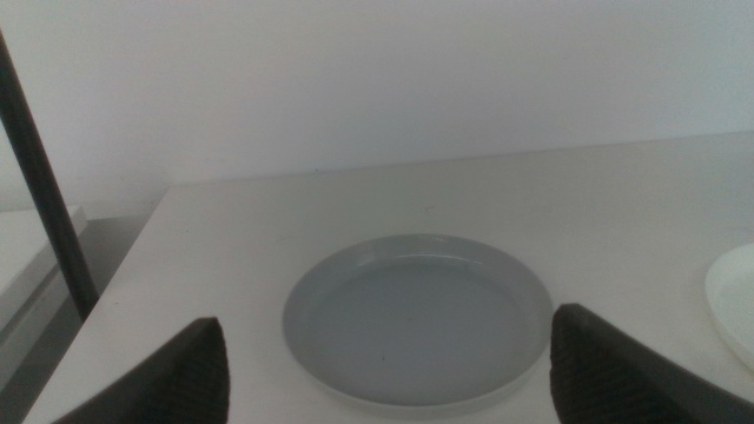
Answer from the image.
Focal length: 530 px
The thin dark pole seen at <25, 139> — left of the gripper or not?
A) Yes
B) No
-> A)
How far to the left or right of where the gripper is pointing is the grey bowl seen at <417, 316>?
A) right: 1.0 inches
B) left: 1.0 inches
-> A)
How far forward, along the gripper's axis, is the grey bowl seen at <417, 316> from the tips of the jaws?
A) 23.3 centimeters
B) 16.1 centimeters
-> A)
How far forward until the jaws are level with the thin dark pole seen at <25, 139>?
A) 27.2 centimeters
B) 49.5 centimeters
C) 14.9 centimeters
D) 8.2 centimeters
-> A)
